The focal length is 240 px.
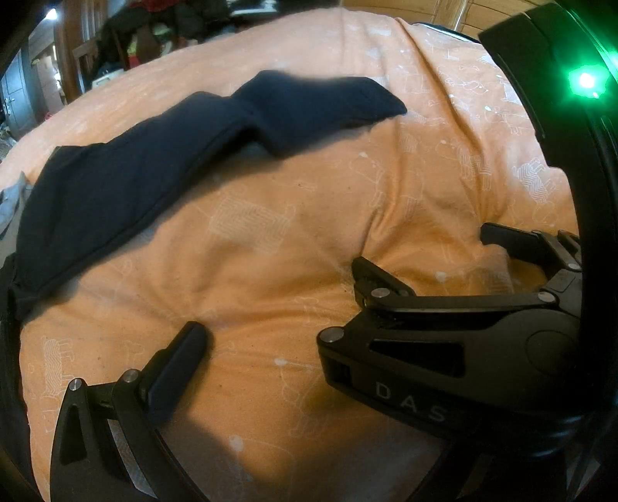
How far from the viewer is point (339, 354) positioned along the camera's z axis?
6.7cm

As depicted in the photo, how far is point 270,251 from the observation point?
0.389 ft

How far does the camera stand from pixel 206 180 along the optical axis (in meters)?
0.14

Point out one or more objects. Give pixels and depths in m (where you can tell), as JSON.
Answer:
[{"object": "orange animal-print duvet", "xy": [309, 239], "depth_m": 0.120}, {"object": "dark navy garment", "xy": [134, 180]}]

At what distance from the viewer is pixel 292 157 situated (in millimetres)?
141

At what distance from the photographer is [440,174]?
0.13 meters

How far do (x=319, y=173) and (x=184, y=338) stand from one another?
11.3cm

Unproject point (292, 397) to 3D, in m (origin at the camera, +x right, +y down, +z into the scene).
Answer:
(-0.006, 0.062, 0.092)

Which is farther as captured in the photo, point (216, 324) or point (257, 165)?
point (257, 165)

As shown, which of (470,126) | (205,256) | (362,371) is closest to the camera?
(362,371)

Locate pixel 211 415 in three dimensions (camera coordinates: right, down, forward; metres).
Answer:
(-0.044, 0.075, 0.088)

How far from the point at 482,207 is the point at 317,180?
0.11m

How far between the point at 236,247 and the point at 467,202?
0.464 ft

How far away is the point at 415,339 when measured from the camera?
0.06 metres

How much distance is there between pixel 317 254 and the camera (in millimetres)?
118

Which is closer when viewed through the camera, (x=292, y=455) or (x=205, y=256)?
(x=292, y=455)

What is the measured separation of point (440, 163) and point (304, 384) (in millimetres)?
155

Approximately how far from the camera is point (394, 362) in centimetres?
5.6
